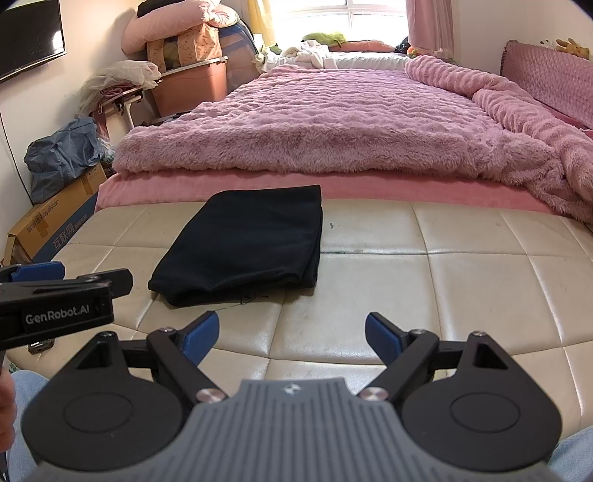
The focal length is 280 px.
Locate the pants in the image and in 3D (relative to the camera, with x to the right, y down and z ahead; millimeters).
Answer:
(244, 244), at (-70, -7, 387)

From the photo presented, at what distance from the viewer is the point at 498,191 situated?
479 mm

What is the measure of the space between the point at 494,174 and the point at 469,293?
35.3 centimetres

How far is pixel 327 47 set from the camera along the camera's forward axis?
71.63 inches

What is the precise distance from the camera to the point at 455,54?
152.5 centimetres

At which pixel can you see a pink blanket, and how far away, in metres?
[315, 125], 0.534 metres

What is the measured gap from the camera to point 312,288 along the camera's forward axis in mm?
353

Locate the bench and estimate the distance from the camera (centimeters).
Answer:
[407,278], 34.5 centimeters

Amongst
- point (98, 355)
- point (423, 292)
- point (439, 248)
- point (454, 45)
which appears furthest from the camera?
point (454, 45)

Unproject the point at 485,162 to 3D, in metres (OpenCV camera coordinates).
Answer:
(0.410, -0.185, 0.469)

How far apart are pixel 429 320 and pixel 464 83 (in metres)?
1.384

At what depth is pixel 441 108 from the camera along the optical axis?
798 millimetres

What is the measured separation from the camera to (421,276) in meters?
0.344

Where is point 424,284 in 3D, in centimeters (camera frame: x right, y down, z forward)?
(17.0, 4.6, 33.3)

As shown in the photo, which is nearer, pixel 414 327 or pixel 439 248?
pixel 414 327

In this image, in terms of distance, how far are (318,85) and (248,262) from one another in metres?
1.259

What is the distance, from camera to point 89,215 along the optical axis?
1.147m

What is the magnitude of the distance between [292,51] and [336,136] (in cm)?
192.9

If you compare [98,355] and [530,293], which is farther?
[530,293]

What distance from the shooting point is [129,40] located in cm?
125.5

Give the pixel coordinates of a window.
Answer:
(333, 14)
